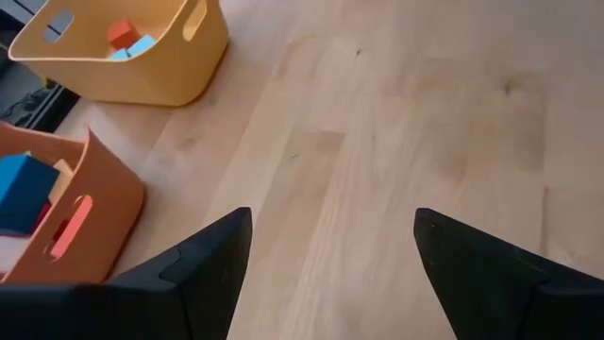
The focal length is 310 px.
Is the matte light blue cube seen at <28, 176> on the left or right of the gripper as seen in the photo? left
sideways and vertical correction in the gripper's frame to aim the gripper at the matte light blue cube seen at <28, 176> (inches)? left by 9.5, down by 1.3
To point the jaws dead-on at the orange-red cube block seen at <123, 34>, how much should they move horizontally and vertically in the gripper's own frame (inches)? left by 8.9, up by 3.4
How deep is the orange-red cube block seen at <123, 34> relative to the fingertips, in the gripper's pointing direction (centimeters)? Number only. 29.7
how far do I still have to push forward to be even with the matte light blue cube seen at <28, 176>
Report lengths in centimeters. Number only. 13.9
